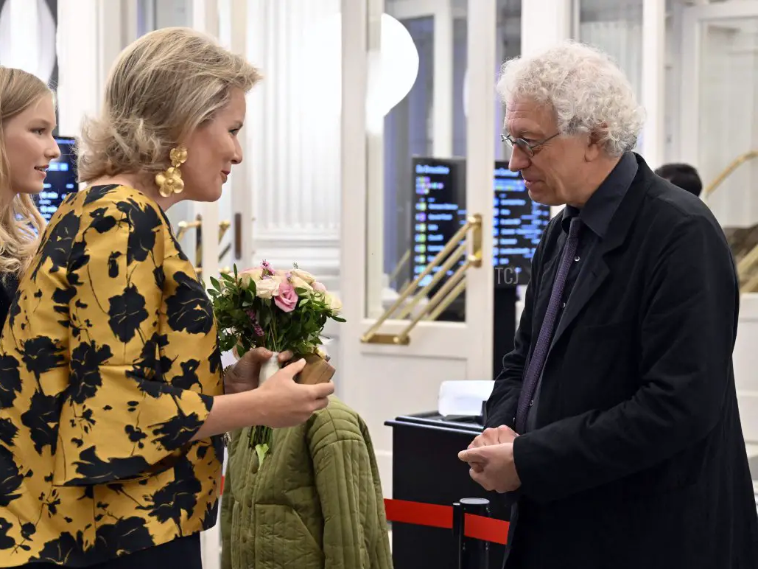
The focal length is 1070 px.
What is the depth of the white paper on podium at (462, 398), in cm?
351.8
